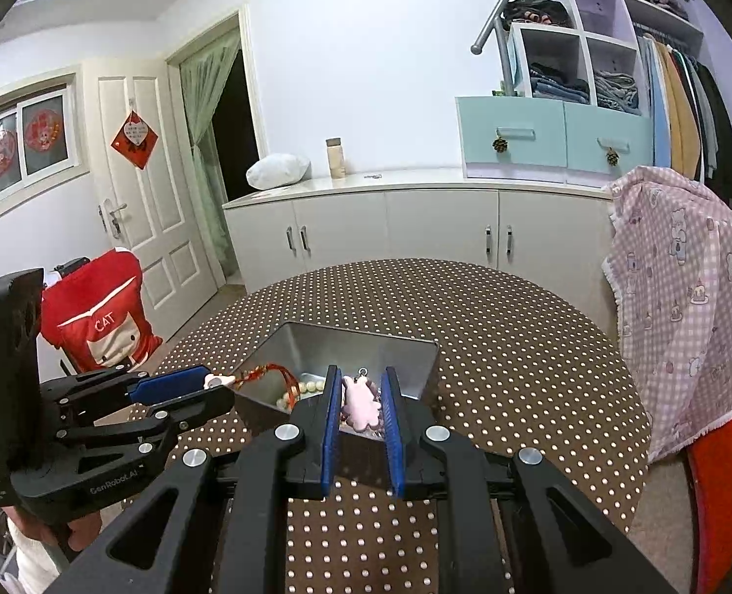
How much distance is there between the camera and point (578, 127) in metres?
0.692

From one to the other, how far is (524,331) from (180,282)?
215.1cm

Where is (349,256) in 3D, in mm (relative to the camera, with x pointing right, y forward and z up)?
(-61, 1133, 154)

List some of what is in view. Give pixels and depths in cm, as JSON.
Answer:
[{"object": "box", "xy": [410, 364], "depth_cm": 23.5}, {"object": "red-covered chair", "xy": [100, 319], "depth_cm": 69.1}, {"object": "pink bear-shaped charm", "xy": [361, 403], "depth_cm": 11.3}]

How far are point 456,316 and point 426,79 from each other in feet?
4.061

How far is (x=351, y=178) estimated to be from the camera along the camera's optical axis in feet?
4.081

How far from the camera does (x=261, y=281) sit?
4.465 feet

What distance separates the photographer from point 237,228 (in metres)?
1.258

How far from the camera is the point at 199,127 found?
174.4cm

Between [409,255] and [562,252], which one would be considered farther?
[409,255]

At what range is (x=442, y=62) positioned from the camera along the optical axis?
1.007 meters

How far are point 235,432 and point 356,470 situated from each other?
0.420 feet

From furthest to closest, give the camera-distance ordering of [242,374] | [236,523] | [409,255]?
[409,255] > [242,374] > [236,523]

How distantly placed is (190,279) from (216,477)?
2.288 meters

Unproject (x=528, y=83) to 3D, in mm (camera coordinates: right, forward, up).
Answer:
(536, 701, 700)

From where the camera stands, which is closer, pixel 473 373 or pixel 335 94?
pixel 473 373

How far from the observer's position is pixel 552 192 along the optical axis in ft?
2.502

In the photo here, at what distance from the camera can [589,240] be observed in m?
0.775
